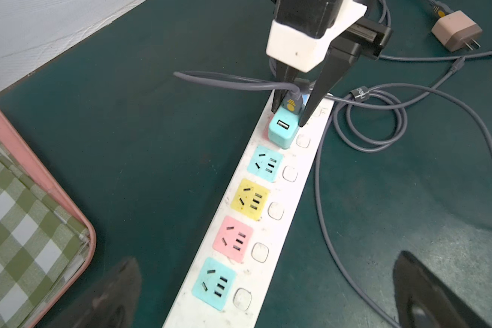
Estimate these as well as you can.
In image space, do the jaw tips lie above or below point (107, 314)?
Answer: above
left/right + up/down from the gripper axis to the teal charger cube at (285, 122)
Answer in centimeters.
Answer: 3.1 cm right, 2.0 cm down
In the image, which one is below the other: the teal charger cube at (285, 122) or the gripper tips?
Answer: the gripper tips
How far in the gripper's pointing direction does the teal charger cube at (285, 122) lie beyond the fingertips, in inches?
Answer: approximately 6.7 in
